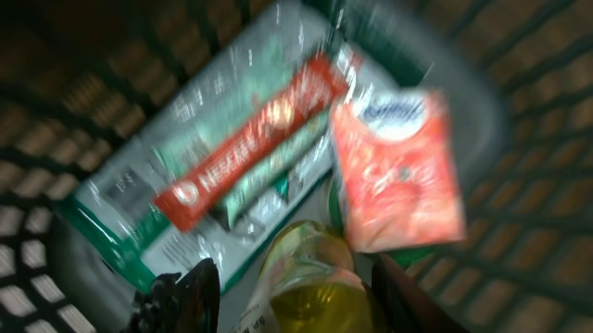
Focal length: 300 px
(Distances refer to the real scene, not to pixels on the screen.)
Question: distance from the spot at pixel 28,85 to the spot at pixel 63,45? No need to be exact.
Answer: ~3 cm

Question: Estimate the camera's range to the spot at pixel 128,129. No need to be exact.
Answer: ~23 cm

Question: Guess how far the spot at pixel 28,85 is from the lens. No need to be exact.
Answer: ~15 cm

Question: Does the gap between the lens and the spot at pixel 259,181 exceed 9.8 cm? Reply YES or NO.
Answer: YES

